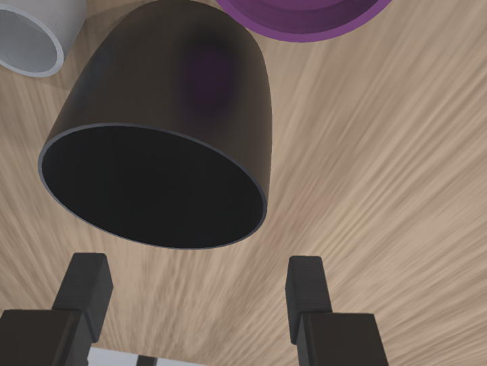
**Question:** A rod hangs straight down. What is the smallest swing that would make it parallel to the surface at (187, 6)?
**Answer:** 13°

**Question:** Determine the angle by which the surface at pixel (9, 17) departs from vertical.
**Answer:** 0°

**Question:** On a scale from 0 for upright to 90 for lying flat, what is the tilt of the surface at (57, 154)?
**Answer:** 1°

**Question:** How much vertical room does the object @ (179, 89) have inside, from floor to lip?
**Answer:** 6.3 centimeters

